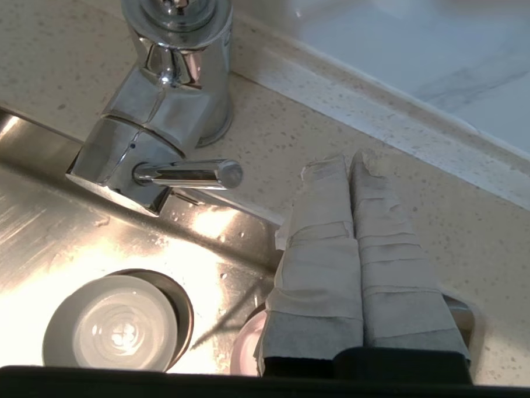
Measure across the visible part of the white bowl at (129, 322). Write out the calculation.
Actual size: about 13.3 cm
Edges: (51, 319), (176, 324)
Size in pixels = sqrt((176 - 51)^2 + (324 - 319)^2) = 125 px
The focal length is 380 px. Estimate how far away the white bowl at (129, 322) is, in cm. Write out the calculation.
Distance = focal length * actual size / size in pixels = 380 * 13.3 / 125 = 40.4 cm
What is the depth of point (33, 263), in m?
0.418
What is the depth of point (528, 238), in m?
0.299
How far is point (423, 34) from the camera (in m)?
0.210
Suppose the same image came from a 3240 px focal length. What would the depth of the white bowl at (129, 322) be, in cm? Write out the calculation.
Distance = focal length * actual size / size in pixels = 3240 * 13.3 / 125 = 344.7 cm
